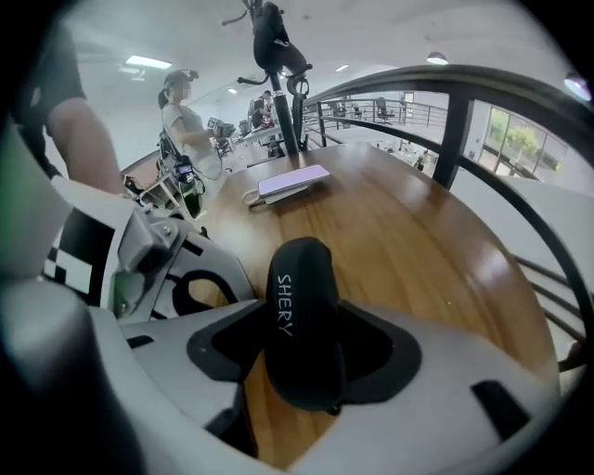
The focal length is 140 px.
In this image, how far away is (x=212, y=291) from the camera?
0.185m

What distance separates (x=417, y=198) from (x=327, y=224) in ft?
0.622

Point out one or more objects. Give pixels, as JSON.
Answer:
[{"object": "black glasses case", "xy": [300, 305]}]

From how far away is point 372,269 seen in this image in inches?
6.13

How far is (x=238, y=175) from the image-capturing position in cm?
50.6

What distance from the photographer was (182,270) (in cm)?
9.2

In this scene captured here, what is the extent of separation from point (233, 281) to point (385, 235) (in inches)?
7.86

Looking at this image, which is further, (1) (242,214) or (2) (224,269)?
(1) (242,214)

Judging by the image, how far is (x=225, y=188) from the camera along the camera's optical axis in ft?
1.448

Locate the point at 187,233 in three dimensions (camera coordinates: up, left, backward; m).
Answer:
(0.001, 0.092, -0.098)

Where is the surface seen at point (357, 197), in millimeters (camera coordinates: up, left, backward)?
(73, -115, -252)

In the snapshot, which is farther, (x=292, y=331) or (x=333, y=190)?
(x=333, y=190)

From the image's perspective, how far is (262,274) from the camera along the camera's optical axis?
0.606ft

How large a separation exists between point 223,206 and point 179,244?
0.290 m

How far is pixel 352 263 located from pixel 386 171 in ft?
0.940

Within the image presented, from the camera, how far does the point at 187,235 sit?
3.87 inches

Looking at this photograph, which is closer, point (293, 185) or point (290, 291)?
point (290, 291)

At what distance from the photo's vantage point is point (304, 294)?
0.346 ft
